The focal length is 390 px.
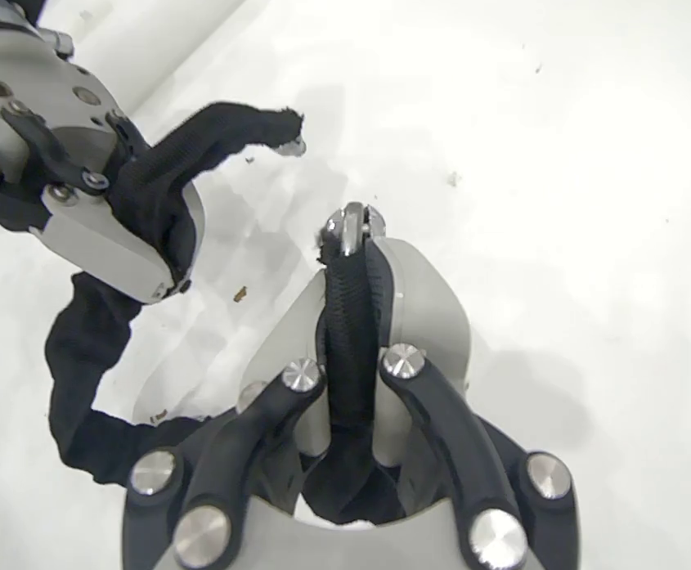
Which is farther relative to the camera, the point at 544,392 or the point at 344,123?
the point at 344,123

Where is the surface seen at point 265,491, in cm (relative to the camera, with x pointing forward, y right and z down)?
(7.3, -1.5, 3.7)

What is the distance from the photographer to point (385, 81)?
9.57 inches

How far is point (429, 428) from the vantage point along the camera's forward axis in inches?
2.93

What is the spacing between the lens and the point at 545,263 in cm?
17.9

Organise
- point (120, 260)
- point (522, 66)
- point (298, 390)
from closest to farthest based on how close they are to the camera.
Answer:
1. point (298, 390)
2. point (120, 260)
3. point (522, 66)

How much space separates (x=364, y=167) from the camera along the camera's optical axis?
0.229 metres

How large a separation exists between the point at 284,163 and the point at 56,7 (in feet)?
1.074

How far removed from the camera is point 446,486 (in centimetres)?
6.9

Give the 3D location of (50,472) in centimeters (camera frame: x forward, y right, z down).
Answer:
(24.0, -18.0, 11.4)

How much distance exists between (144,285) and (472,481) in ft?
0.450

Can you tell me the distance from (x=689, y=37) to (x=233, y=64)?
29.8 cm

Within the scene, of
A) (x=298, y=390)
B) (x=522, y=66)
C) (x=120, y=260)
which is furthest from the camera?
(x=522, y=66)

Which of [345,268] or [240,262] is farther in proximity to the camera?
[240,262]

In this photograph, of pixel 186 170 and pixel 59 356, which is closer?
pixel 186 170

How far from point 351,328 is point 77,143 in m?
0.141

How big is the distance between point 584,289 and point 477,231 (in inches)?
2.21

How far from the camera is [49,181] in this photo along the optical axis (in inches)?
5.58

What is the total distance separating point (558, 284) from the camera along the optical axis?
0.174 m

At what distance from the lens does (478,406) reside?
0.171 m

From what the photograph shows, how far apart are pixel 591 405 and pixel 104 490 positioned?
0.254m

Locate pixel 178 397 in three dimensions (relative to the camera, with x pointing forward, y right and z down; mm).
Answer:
(225, -96, 63)

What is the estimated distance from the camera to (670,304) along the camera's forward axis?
0.156 metres
